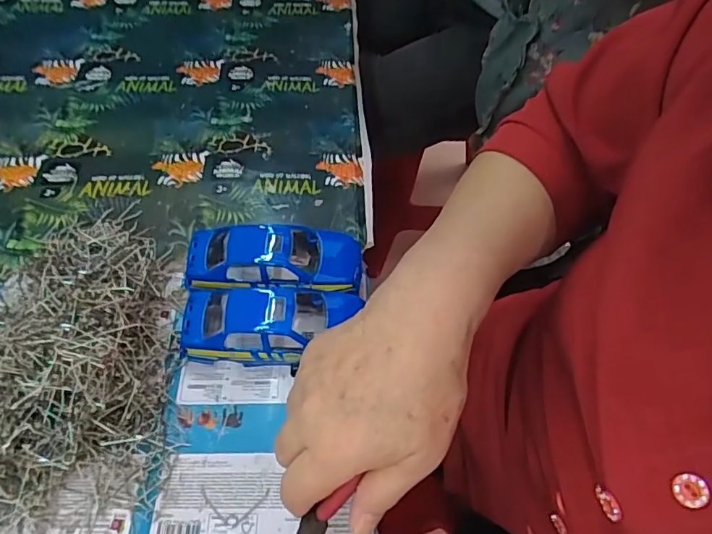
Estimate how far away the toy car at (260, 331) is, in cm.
36.0
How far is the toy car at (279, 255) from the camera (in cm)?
38.7
